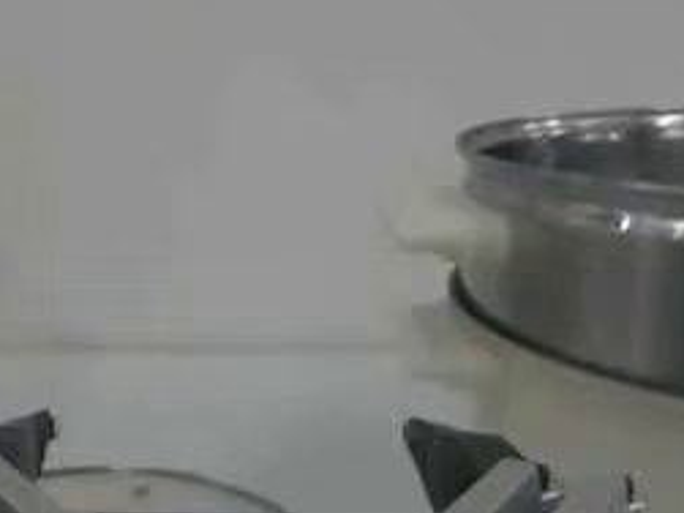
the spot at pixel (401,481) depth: 57 cm.
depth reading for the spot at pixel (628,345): 35 cm.
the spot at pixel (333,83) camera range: 74 cm.
